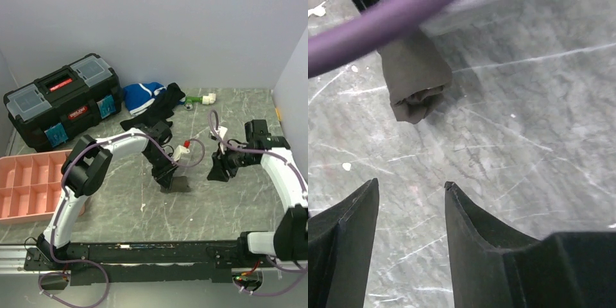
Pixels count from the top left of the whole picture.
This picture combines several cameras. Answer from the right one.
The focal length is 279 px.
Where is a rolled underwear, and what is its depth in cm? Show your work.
Location: (416, 77)
Edges: (388, 90), (447, 63)
Size in the image = sqrt((447 - 388)**2 + (90 - 63)**2) = 65 px
True size ~ 5.6 cm
Depth = focal length * true size / size in the image = 279 * 5.6 / 65 = 24.0 cm
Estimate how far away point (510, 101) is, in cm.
25.9
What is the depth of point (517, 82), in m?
0.26
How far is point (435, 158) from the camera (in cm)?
28.1
